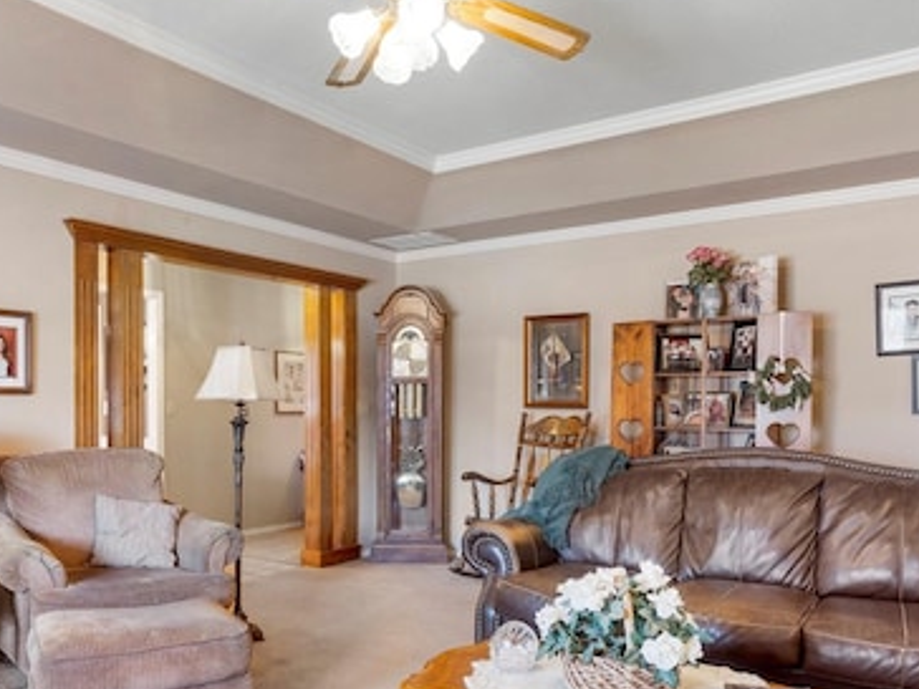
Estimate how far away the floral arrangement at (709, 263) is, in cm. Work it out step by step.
Opposite edges: (687, 260), (738, 260)
Actual span: about 32.4 cm
Span in the image = 738 - 687 = 51 px
Focal length: about 800 px
Depth = focal length * actual span / span in the image = 800 * 32.4 / 51 = 508.2 cm
